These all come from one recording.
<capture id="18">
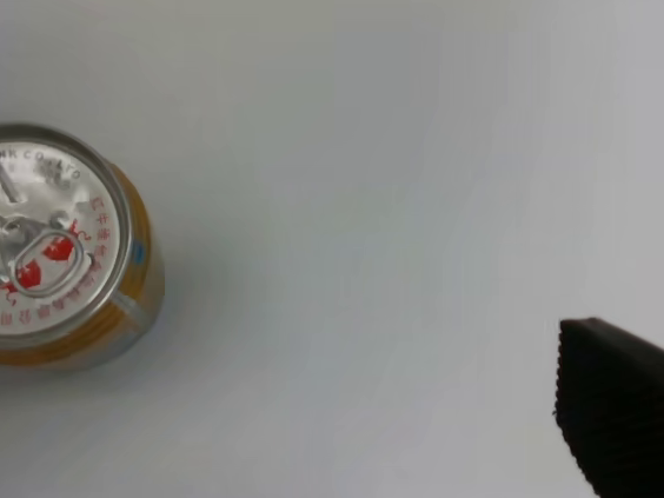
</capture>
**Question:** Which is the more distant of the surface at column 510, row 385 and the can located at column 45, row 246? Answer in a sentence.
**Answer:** The surface at column 510, row 385, it's more distant.

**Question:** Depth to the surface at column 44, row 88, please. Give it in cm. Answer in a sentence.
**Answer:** Its depth is about 27.6 centimetres.

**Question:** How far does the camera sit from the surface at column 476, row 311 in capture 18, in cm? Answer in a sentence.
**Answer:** The camera is 28.8 centimetres from the surface at column 476, row 311 in capture 18.

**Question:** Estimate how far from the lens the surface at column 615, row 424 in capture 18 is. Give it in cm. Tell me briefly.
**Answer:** 9.6 centimetres or so.

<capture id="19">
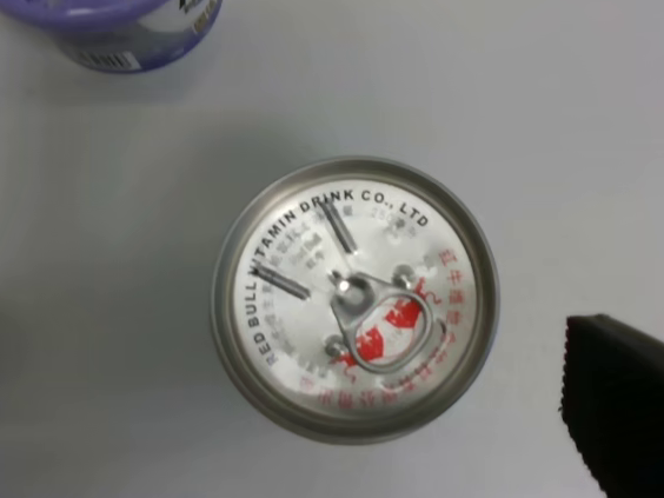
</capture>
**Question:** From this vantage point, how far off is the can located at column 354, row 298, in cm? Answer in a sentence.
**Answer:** It's roughly 14.6 centimetres from the lens.

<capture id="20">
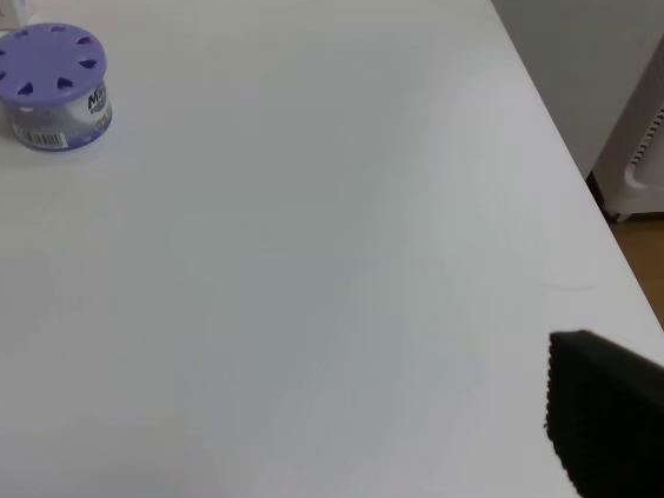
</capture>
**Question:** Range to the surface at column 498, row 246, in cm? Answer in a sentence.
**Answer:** I'd say 44.9 centimetres.

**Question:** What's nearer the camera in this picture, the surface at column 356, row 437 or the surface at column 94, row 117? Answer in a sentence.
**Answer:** Pretty sure it's the surface at column 356, row 437.

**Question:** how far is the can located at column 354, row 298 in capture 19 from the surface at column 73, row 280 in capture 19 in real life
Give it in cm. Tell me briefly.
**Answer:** About 11.5 centimetres apart.

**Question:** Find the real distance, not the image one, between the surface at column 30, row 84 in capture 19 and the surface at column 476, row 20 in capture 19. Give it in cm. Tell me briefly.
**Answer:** Around 15.0 centimetres, point to point.

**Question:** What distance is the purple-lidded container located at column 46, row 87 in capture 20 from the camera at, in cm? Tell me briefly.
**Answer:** Looks like 43.8 centimetres.

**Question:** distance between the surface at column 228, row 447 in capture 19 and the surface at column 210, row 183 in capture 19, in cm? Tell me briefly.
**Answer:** Somewhere around 8.3 centimetres.

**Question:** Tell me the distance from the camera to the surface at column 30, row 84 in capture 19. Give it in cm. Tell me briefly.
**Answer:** 23.6 centimetres, roughly.

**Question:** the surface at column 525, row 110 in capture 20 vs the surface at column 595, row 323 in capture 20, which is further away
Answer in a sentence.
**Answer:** I'd go with the surface at column 525, row 110 in capture 20.

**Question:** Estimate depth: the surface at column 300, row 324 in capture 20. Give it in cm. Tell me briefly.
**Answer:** Estimated at 40.3 centimetres.

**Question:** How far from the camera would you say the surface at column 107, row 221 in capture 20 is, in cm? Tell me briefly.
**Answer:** About 43.8 centimetres from the camera.

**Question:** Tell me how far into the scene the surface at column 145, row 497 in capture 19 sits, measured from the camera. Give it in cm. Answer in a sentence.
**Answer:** I'd estimate 21.2 centimetres.

